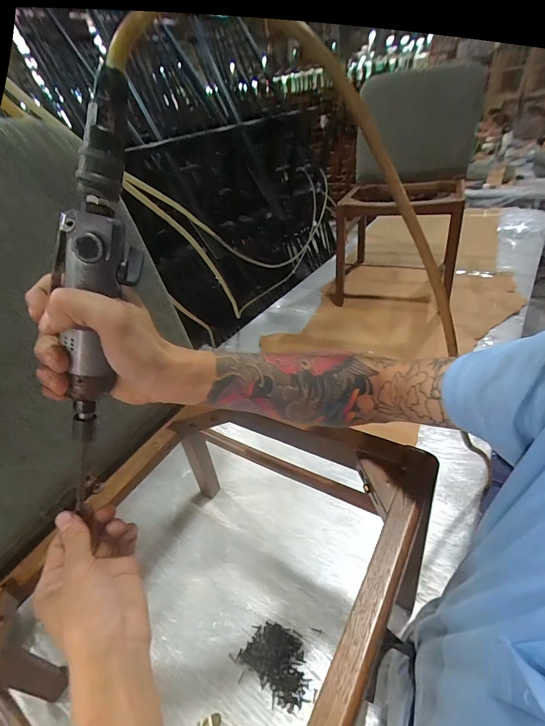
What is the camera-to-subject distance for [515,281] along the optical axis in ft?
4.897

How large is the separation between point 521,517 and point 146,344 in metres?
0.305

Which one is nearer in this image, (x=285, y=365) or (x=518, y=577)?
(x=518, y=577)

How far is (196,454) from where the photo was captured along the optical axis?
0.745m

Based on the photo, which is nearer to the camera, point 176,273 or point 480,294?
point 480,294

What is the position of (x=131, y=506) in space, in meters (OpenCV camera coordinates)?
(-0.352, 0.358, 0.868)

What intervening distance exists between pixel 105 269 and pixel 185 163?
2.014m

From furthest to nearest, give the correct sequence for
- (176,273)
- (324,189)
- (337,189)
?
(337,189), (324,189), (176,273)

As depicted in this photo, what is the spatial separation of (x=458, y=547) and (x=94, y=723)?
703mm

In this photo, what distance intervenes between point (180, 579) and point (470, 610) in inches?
23.90

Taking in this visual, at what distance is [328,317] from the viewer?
4.830ft

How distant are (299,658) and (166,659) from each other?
0.789ft

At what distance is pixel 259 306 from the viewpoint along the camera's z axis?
2034mm

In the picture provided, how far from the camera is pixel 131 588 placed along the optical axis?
300 mm

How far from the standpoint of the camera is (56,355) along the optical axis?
249mm

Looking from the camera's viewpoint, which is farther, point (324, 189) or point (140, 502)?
point (324, 189)

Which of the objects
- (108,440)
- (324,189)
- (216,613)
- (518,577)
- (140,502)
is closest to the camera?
(518,577)

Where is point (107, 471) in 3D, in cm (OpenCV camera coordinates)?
(-22.5, 14.8, 47.6)

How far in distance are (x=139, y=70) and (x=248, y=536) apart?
179.4 cm

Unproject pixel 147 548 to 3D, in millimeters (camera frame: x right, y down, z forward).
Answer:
(-278, 412, 775)

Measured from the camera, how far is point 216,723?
539 millimetres

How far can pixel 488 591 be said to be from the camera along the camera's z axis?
0.270m

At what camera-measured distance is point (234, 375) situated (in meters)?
0.307
